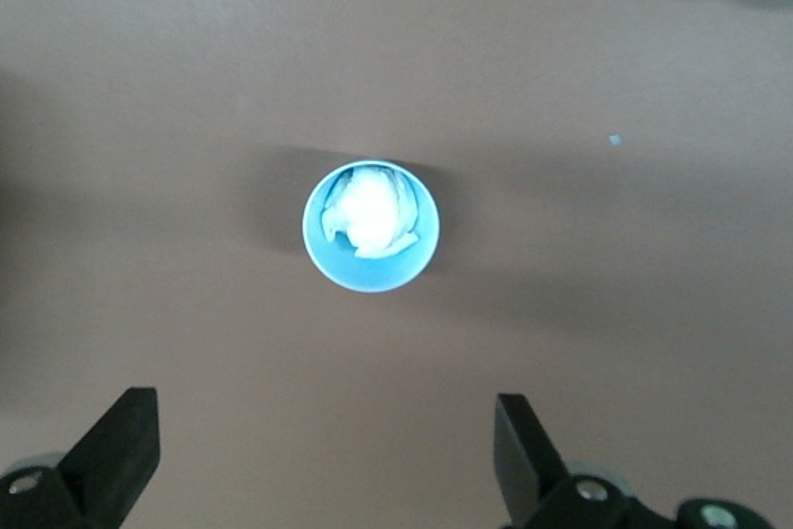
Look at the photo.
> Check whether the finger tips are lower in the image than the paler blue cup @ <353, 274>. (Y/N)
Y.
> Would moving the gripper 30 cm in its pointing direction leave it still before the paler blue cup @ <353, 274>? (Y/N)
N.
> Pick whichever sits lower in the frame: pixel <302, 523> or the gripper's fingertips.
Pixel <302, 523>.
